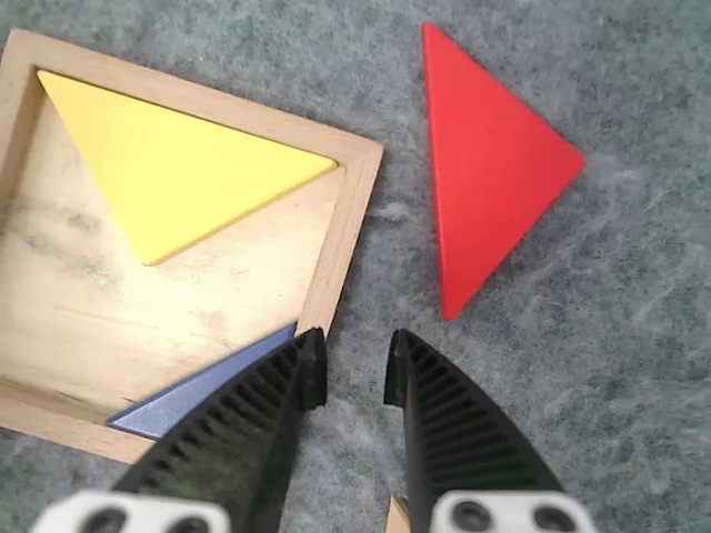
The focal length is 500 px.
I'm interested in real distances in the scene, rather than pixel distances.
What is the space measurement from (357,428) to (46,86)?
150 millimetres

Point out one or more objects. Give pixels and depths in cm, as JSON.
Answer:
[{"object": "red triangle", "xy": [483, 168], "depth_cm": 16.2}]

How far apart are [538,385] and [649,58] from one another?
0.383 ft

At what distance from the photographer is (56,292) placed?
16.8 cm

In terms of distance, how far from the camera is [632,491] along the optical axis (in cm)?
17.1

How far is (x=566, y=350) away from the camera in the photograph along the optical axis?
6.74 inches

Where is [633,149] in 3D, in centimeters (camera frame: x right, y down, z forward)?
(9.6, -3.7, 17.1)

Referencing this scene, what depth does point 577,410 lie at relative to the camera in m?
0.17

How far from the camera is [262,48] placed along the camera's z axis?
0.17 meters

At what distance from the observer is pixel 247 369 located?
0.11m

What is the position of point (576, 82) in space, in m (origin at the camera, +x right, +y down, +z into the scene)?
(0.076, -0.060, 0.171)

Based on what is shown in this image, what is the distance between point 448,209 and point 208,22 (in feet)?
0.33

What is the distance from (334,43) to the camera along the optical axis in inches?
6.68

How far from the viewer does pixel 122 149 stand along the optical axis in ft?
0.53

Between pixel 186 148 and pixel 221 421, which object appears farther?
pixel 186 148

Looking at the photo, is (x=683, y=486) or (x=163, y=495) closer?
(x=163, y=495)

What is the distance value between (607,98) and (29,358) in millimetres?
212
